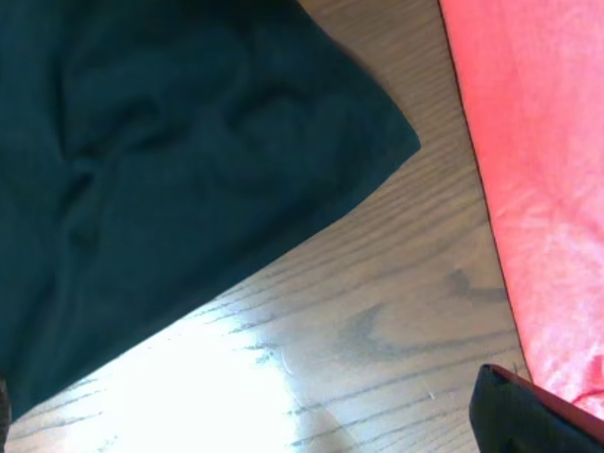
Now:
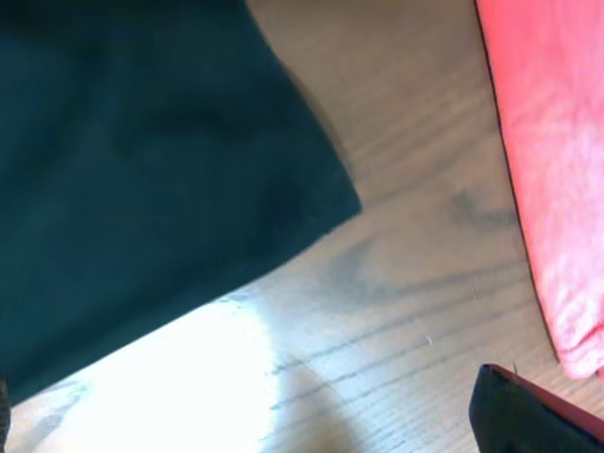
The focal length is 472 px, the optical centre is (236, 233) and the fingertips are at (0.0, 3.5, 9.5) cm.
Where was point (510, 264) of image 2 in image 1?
[501, 333]
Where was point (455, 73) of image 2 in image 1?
[452, 176]
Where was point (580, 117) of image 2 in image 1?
[556, 216]
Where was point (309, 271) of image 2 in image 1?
[330, 326]
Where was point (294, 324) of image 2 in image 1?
[316, 372]
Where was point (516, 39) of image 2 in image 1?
[500, 154]
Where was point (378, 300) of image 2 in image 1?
[388, 356]
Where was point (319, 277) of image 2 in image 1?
[338, 333]
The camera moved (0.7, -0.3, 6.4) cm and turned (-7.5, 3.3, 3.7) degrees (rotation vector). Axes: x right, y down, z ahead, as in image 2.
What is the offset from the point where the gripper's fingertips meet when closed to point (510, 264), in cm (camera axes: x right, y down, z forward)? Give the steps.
Same point in image 1: (501, 333)
Lens distortion: small
Without the rotation = (501, 333) rotated by (7.5, -3.3, -3.7) degrees = (466, 252)
Disparity in x = 466 - 510 = -44 px
Pixels from centre = 466 - 236 = 230 px
Depth = (focal length * move right - pixels from centre * move ahead) / disparity = (472 * 0.7 - 230 * 6.4) / (-44) = (330.4 - 1472) / (-44) = -1141.6 / (-44) = 25.9 cm
Right of the camera ~ 15.2 cm
Down from the camera ~ 1.7 cm
From the fingertips = (right, down, depth) - fingertips = (15.2, 1.7, 25.9) - (0.0, 3.5, 9.5) = (15.2, -1.8, 16.4) cm
Between the fingers? no
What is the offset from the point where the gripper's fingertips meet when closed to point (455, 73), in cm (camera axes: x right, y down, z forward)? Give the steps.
Same point in image 1: (452, 176)
Lens distortion: small
Without the rotation = (452, 176) rotated by (7.5, -3.3, -3.7) degrees = (419, 101)
Disparity in x = 419 - 455 = -36 px
Pixels from centre = 419 - 236 = 183 px
Depth = (focal length * move right - pixels from centre * move ahead) / disparity = (472 * 0.7 - 183 * 6.4) / (-36) = (330.4 - 1171.2) / (-36) = -840.8 / (-36) = 23.4 cm
Right of the camera = (x - centre x) * depth / focal length = (455 - 236) * 23.4 / 472 = 10.9 cm
Down from the camera = (y - centre y) * depth / focal length = (73 - 233) * 23.4 / 472 = -7.9 cm
From the fingertips = (right, down, depth) - fingertips = (10.9, -7.9, 23.4) - (0.0, 3.5, 9.5) = (10.9, -11.4, 13.9) cm
Between the fingers? no
